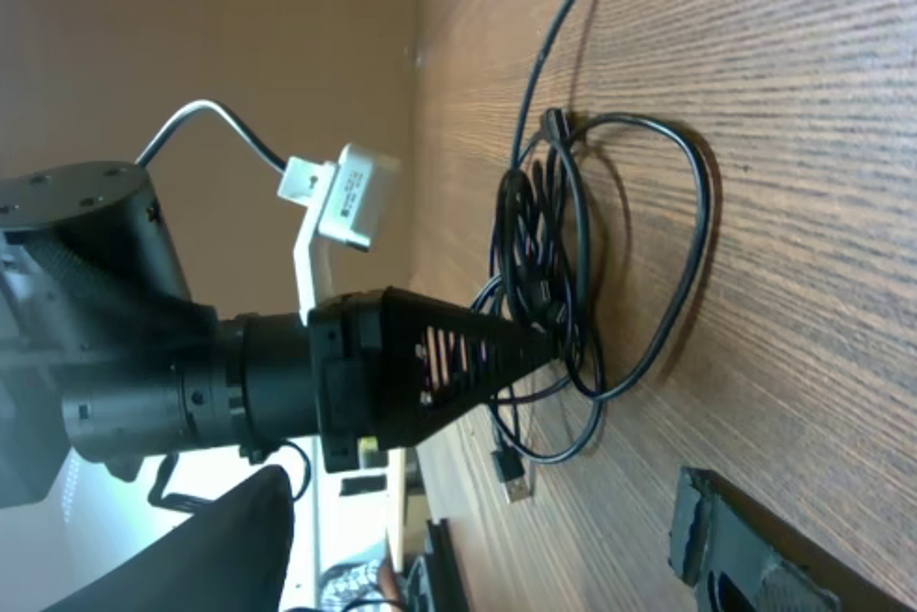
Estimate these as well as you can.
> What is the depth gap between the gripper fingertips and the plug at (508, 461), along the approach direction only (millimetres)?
Approx. 182 mm.
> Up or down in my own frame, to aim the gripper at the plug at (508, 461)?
Down.
